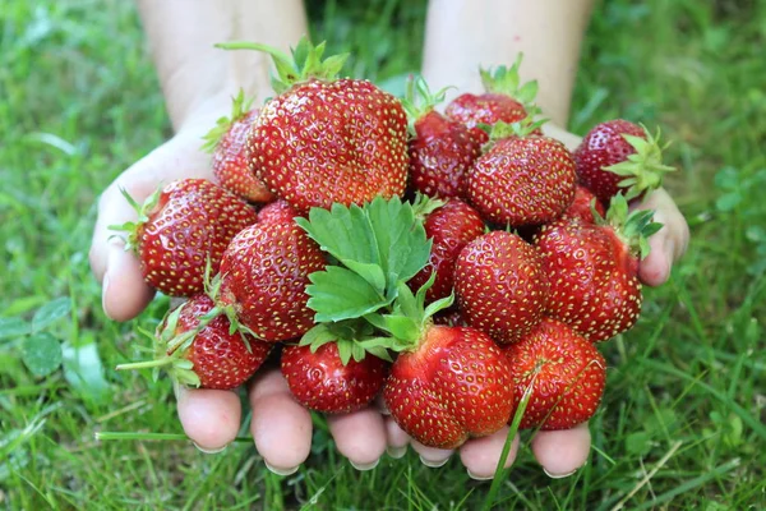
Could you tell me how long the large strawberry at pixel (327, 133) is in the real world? 6.0 cm
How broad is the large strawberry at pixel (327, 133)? 4.1 cm
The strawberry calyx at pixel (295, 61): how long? 3.6 cm
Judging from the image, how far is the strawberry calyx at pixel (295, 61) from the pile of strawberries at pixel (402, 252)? 6.5 cm
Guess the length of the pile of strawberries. 14.5 cm
